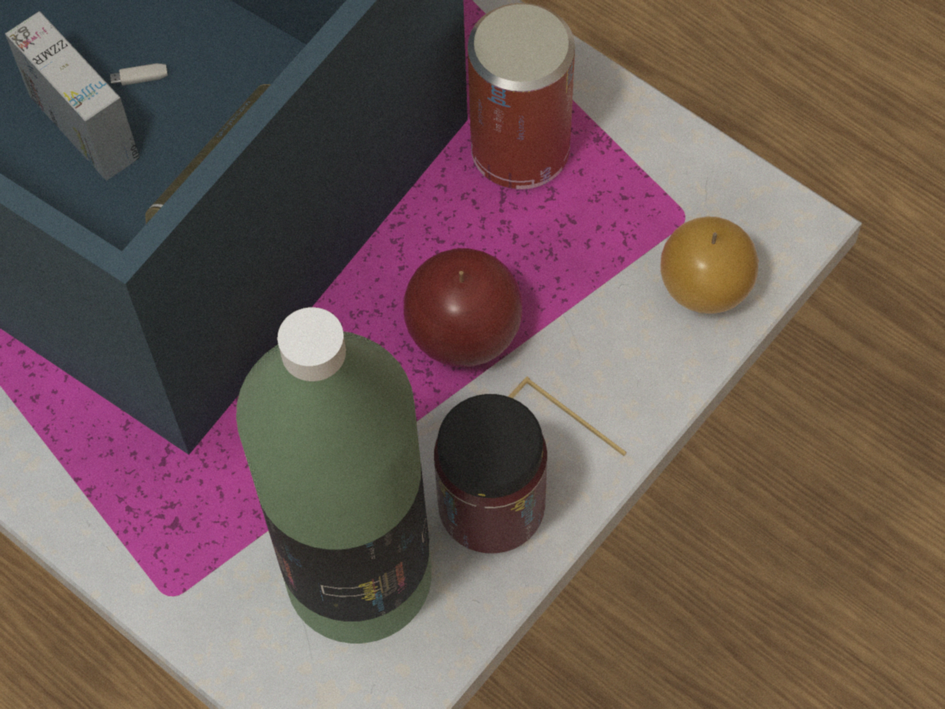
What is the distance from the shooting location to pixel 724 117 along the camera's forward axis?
2309 mm

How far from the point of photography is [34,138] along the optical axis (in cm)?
129.5

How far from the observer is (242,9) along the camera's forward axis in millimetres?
1340

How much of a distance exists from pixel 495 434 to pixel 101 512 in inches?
10.28

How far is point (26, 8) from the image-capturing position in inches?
52.91

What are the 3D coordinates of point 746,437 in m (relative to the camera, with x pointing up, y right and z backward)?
(-0.092, 0.302, -2.120)

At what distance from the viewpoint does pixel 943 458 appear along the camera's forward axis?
2.10 m

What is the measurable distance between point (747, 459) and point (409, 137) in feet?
3.22

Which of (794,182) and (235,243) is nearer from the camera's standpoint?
(235,243)

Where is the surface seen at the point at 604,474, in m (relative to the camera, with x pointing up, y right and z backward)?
(-0.074, 0.081, -1.181)

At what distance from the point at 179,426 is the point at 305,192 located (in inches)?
6.32

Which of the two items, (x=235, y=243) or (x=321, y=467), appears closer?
(x=321, y=467)

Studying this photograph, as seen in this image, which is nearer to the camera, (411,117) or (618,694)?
(411,117)

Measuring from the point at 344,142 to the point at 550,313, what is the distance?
0.603ft

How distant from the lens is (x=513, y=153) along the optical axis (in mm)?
1230

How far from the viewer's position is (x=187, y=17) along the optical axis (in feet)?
4.39

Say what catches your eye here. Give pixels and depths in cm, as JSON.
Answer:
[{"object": "jar", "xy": [491, 473], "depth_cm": 107.5}, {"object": "box", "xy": [73, 95], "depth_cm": 122.2}]

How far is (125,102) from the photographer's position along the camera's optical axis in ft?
4.29
